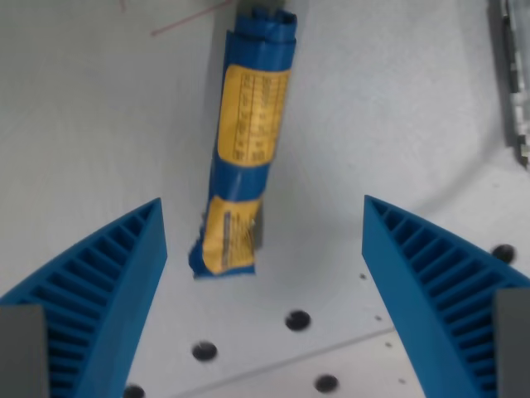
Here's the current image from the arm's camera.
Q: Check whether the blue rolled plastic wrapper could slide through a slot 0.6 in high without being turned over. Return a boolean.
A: false
